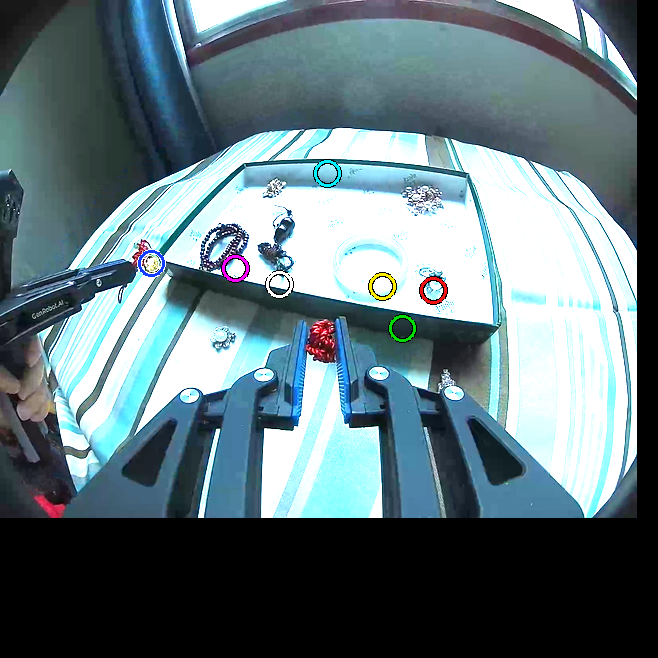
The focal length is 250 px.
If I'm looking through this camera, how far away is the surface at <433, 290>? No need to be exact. From where the picture was taken, the surface at <433, 290> is about 189mm away.
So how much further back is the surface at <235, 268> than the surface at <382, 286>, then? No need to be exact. The range offset of the surface at <235, 268> beyond the surface at <382, 286> is 51mm.
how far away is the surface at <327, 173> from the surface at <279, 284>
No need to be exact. In the real scene, the surface at <279, 284> and the surface at <327, 173> are separated by 182mm, point to point.
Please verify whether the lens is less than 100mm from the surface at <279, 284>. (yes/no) No
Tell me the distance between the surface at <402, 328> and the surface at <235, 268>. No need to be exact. Between the surface at <402, 328> and the surface at <235, 268>, the distance is 174mm.
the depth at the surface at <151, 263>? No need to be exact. From the viewpoint of this photo, the surface at <151, 263> is 174mm away.
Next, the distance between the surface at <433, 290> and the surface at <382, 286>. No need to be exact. A straight line from the surface at <433, 290> to the surface at <382, 286> would be 44mm long.
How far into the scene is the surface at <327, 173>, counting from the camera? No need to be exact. In camera coordinates, the surface at <327, 173> has a depth of 321mm.
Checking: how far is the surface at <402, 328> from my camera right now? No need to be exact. The surface at <402, 328> is at a depth of 165mm.
